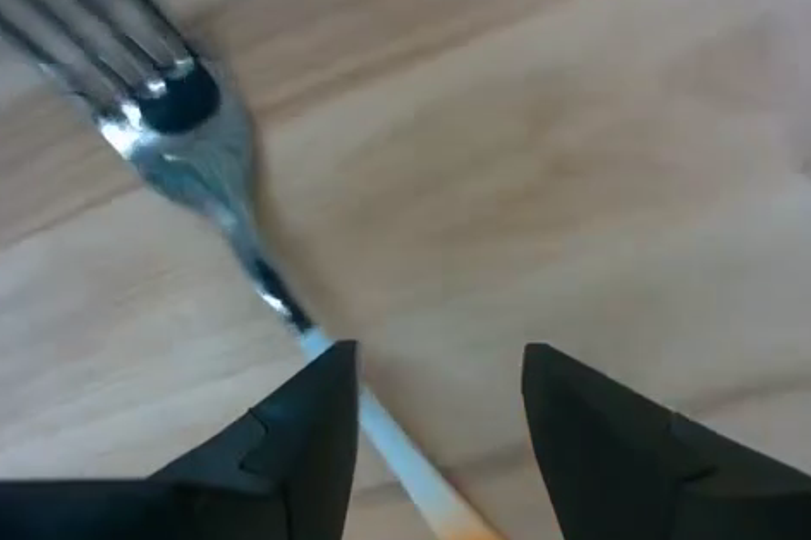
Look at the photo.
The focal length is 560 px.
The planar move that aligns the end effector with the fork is 5 cm to the left and 5 cm up.
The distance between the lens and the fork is 10 cm.
